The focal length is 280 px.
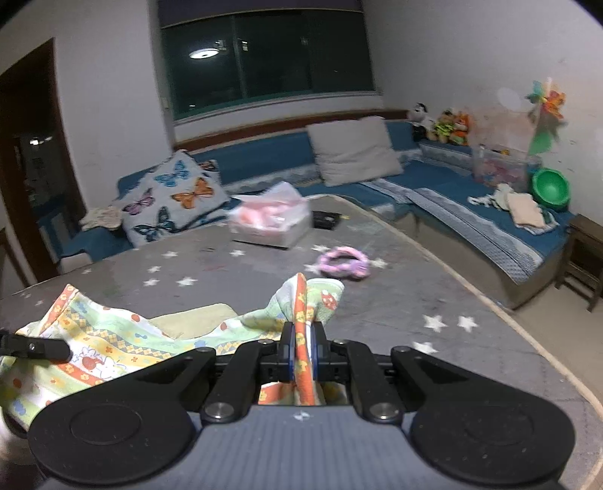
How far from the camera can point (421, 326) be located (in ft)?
0.869

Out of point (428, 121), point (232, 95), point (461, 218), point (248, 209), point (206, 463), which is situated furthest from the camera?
point (232, 95)

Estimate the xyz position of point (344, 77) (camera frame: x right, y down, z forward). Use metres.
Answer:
(0.442, -1.868, 2.414)

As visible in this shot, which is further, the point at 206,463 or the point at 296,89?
the point at 296,89

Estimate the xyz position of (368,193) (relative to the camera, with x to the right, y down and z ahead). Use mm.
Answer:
(401, -402, 1612)

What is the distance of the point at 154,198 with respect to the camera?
1406 mm

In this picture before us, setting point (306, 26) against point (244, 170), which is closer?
point (244, 170)

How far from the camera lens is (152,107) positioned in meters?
1.537

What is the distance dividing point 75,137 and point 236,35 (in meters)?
1.680

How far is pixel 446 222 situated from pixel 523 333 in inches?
42.97

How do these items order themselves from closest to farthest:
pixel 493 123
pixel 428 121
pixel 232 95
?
pixel 493 123, pixel 428 121, pixel 232 95

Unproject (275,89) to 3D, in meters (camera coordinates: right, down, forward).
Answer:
(-0.248, -1.632, 2.315)

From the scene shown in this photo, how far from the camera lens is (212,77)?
208.8 centimetres

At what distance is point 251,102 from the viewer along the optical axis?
7.380 feet

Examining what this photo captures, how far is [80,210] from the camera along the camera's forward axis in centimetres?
163.1

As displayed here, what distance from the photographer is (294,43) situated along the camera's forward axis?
213.1 centimetres

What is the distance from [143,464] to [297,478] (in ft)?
0.091

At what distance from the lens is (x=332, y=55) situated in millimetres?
2271

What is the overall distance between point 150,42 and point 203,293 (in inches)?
79.71

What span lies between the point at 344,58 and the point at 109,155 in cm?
235.9

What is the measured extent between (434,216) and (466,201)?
0.750ft

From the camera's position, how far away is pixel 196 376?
72mm
